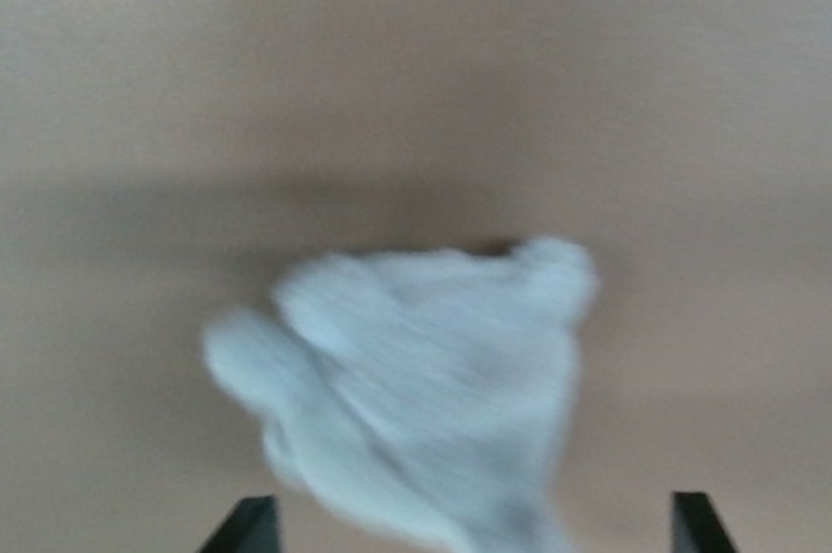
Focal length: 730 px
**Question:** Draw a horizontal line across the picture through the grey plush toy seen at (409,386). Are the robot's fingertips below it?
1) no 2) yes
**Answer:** 2

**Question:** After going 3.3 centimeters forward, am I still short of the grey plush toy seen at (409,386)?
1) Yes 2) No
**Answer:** 1

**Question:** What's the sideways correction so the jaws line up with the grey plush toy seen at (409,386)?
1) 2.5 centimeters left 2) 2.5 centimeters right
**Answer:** 1

